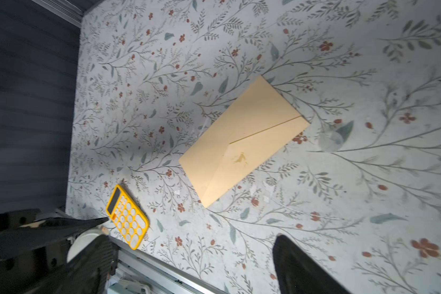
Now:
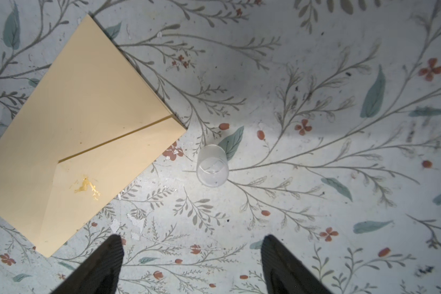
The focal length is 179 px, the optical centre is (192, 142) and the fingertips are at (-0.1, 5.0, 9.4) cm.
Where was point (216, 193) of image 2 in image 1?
[333, 167]
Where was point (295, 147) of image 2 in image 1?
[402, 133]
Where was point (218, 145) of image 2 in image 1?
[333, 133]
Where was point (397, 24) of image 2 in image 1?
out of view
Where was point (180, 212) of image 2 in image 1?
[303, 182]
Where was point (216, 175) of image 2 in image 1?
[332, 154]
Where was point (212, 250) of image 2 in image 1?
[331, 219]
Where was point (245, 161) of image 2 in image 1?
[357, 143]
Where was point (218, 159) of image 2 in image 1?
[334, 142]
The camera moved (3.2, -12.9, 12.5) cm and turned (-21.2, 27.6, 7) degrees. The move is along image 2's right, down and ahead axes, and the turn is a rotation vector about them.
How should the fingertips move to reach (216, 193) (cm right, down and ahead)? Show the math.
In image 1: (333, 167)
Lens distortion: small
Without the rotation = (333, 167) rotated by (21.2, -27.6, -7) degrees = (225, 91)
Parallax in y = 91 - 193 = -102 px
Pixels from centre = 91 - 142 = -51 px
Depth = (focal length · move down - pixels from centre · move ahead) / parallax = (179 · (-12.9) - (-51) · 12.5) / (-102) = (-2309.1 - (-637.5)) / (-102) = -1671.6 / (-102) = 16.4 cm
Right of the camera ≈ 2.2 cm
Down from the camera ≈ 4.3 cm
From the fingertips = (right, down, depth) - fingertips = (2.2, 4.3, 16.4) - (-0.1, 5.0, 9.4) = (2.3, -0.7, 7.0) cm
Between the fingers? no
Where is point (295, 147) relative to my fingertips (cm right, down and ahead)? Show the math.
In image 1: (402, 133)
Lens distortion: small
Without the rotation = (402, 133) rotated by (21.2, -27.6, -7) degrees = (268, 60)
Parallax in y = 60 - 147 = -87 px
Pixels from centre = 60 - 142 = -82 px
Depth = (focal length · move down - pixels from centre · move ahead) / parallax = (179 · (-12.9) - (-82) · 12.5) / (-87) = (-2309.1 - (-1025)) / (-87) = -1284.1 / (-87) = 14.8 cm
Right of the camera = (x - centre x) · depth / focal length = (295 - 192) · 14.8 / 179 = 8.5 cm
Down from the camera = (y - centre y) · depth / focal length = (147 - 142) · 14.8 / 179 = 0.4 cm
From the fingertips = (right, down, depth) - fingertips = (8.5, 0.4, 14.8) - (-0.1, 5.0, 9.4) = (8.6, -4.6, 5.4) cm
Between the fingers? no
